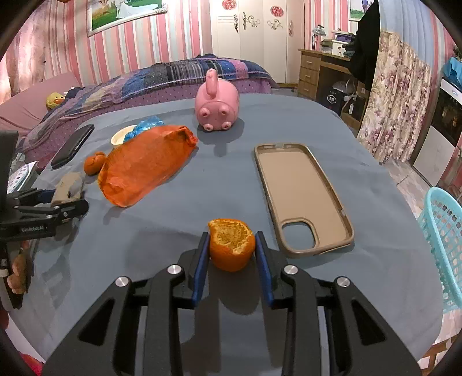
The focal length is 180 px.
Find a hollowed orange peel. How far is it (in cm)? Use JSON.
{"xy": [232, 247], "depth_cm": 10.2}
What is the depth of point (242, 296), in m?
0.110
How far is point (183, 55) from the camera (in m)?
2.230
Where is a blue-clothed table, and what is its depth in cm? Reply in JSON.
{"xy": [231, 179], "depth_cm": 19.5}
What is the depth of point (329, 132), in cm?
27.4
